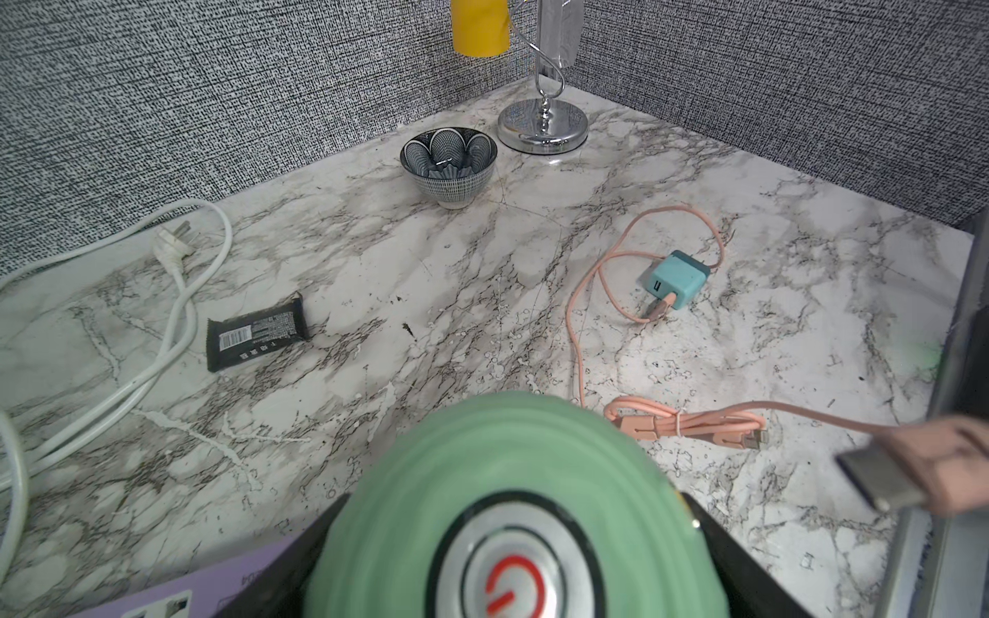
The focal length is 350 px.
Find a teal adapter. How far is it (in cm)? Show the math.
Pixel: (681, 275)
Opposite edges: (666, 296), (692, 257)
Size in the image = √((692 - 666)² + (296 - 257)²) = 47 px
True size ≈ 4.6 cm
Depth = focal length × true size / size in the image = 350 × 4.6 / 47 = 34.3 cm
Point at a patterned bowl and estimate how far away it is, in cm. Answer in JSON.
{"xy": [448, 157], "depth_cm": 44.0}
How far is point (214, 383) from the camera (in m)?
0.284
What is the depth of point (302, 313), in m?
0.310
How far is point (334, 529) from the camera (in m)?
0.067
